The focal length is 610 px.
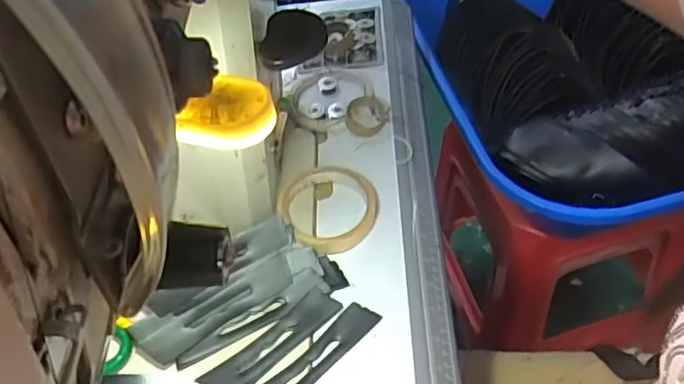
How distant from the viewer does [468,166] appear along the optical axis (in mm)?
1009

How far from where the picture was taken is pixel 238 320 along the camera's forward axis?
1.627 ft

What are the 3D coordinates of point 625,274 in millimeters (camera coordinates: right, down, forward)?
(591, 172, 1277)

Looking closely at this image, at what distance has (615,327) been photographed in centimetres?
97.6

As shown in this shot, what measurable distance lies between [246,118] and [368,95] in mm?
419

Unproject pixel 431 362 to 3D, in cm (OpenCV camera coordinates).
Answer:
(6.9, 13.3, 47.6)

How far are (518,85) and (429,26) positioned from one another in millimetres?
268

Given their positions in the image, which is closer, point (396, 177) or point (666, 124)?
point (396, 177)

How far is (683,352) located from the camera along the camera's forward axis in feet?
0.989

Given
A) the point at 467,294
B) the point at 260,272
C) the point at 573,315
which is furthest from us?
the point at 573,315

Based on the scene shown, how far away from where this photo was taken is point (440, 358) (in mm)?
485

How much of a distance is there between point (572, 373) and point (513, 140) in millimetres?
277

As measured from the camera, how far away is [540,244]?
32.72 inches

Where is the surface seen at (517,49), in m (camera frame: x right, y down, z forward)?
(0.242, -0.197, 0.847)

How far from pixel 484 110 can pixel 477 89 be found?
0.144 ft

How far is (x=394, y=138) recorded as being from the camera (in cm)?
62.0

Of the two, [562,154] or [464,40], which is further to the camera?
[464,40]

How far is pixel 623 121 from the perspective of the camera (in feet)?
2.344

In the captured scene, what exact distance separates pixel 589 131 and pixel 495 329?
427mm

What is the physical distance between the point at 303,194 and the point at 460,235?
2.912 ft

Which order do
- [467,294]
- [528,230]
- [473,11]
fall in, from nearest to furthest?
[528,230], [473,11], [467,294]

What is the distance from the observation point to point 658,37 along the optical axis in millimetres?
835

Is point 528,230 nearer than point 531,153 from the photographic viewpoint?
No
